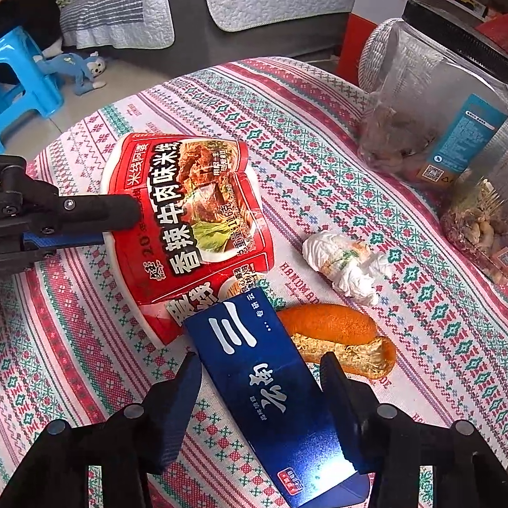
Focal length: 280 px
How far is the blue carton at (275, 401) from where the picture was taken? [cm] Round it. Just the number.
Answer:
10
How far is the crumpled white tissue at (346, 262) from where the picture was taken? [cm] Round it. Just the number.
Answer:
16
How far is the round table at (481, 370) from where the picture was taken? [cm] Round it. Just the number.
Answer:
16
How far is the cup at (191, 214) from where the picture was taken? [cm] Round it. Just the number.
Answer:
14
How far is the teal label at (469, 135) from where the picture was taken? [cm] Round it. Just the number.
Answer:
13
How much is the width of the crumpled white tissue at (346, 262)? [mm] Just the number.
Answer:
33
